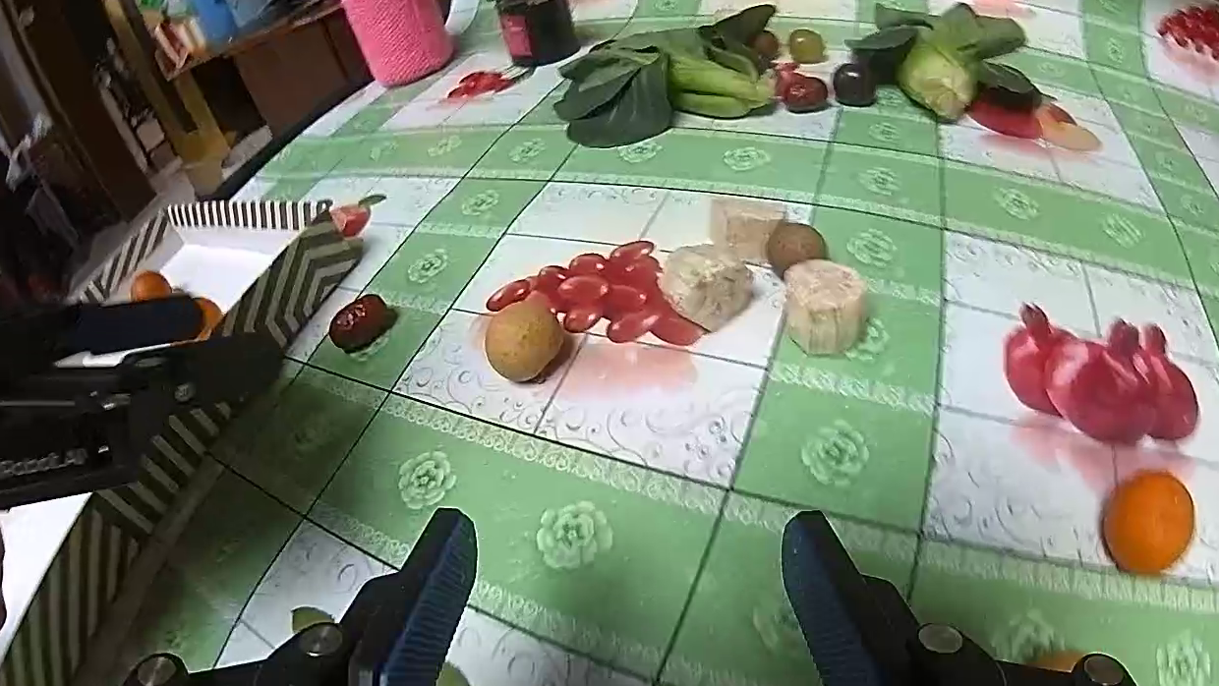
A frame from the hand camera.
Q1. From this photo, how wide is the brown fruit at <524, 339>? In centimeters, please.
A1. That'd be about 2.8 cm.

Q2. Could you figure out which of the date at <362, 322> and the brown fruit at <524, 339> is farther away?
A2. The date, by depth.

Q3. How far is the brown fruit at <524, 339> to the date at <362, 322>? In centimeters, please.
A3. Roughly 8.8 cm.

